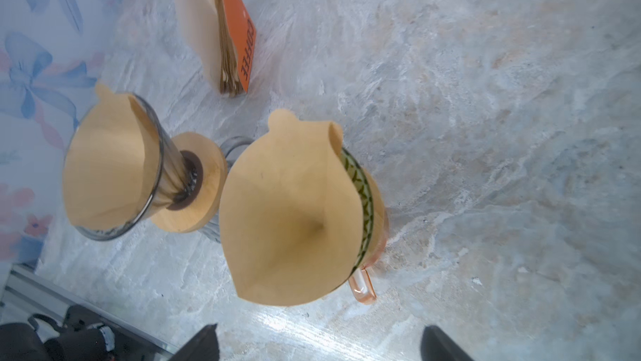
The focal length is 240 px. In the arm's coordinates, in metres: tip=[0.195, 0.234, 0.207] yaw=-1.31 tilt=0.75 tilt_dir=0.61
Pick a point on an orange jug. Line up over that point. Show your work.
Orange jug: pixel (362, 288)
Spot straight below the gripper: (360, 296)
Error right in the image ≈ 0.003 m
Error up in the image ≈ 0.006 m
Image right, in the arm's axes = (cos(yaw), sin(yaw)) = (cos(-1.31), sin(-1.31)) = (0.258, -0.966)
Image up, in the arm's axes = (-sin(yaw), cos(yaw)) = (0.966, 0.258)
Move = error right · image right + error up · image up = 0.003 · (0.258, -0.966) + 0.006 · (0.966, 0.258) = (0.007, -0.001) m
Target = tip + move = (0.195, 0.234) + (0.007, -0.001) = (0.202, 0.233) m
Distance to move = √(0.007² + (-0.001)²) = 0.007 m
Lined up before the move (within 0.02 m)? 0.007 < 0.02, so yes
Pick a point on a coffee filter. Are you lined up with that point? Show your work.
Coffee filter: pixel (289, 208)
Spot straight below the gripper: (360, 296)
Error right in the image ≈ -0.041 m
Error up in the image ≈ 0.064 m
Image right, in the arm's axes = (cos(yaw), sin(yaw)) = (cos(-1.31), sin(-1.31)) = (0.258, -0.966)
Image up, in the arm's axes = (-sin(yaw), cos(yaw)) = (0.966, 0.258)
Move = error right · image right + error up · image up = -0.041 · (0.258, -0.966) + 0.064 · (0.966, 0.258) = (0.051, 0.056) m
Target = tip + move = (0.195, 0.234) + (0.051, 0.056) = (0.246, 0.290) m
Distance to move = √(0.051² + 0.056²) = 0.076 m
Lined up (within 0.02 m)? 0.076 ≥ 0.02, so no
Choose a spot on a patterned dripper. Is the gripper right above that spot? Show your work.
Patterned dripper: pixel (364, 196)
Spot straight below the gripper: (360, 296)
Error right in the image ≈ 0.019 m
Error up in the image ≈ 0.059 m
Image right, in the arm's axes = (cos(yaw), sin(yaw)) = (cos(-1.31), sin(-1.31)) = (0.258, -0.966)
Image up, in the arm's axes = (-sin(yaw), cos(yaw)) = (0.966, 0.258)
Move = error right · image right + error up · image up = 0.019 · (0.258, -0.966) + 0.059 · (0.966, 0.258) = (0.062, -0.003) m
Target = tip + move = (0.195, 0.234) + (0.062, -0.003) = (0.257, 0.231) m
Distance to move = √(0.062² + (-0.003)²) = 0.062 m
Lined up (within 0.02 m)? 0.062 ≥ 0.02, so no
